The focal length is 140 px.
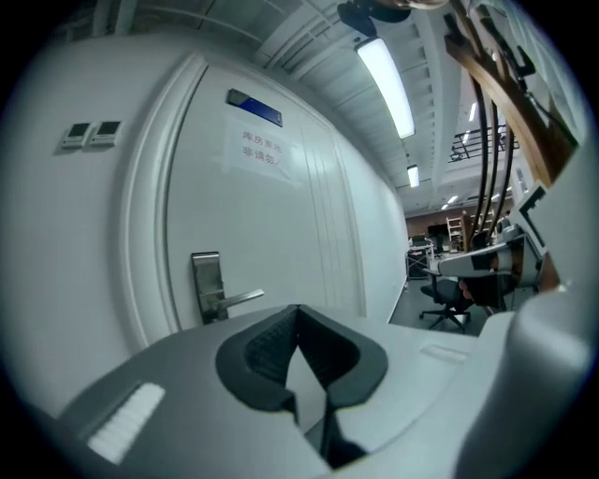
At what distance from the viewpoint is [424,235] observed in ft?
10.020

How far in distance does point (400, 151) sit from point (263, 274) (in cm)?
273.9

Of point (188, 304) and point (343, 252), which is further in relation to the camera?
point (343, 252)

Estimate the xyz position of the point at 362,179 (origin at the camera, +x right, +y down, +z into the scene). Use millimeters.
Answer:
(632, -588, 1253)

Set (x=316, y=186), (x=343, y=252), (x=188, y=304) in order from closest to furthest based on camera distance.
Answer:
(x=188, y=304)
(x=316, y=186)
(x=343, y=252)

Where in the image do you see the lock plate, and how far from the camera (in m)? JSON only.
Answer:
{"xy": [208, 284], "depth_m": 0.302}

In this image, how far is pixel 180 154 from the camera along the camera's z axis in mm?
282

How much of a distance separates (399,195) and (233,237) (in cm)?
407.6

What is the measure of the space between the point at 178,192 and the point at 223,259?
8.24 inches

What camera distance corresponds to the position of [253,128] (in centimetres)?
45.5

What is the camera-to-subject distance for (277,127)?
1.793 feet

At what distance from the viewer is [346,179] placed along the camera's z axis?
90.7 cm

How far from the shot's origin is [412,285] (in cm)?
230.2

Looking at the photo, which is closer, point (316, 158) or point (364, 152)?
point (316, 158)

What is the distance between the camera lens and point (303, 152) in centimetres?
65.0

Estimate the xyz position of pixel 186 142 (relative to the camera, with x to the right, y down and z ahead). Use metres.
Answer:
(-0.316, -0.275, 0.293)

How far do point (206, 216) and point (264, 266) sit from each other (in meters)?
0.220

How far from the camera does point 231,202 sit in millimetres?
380
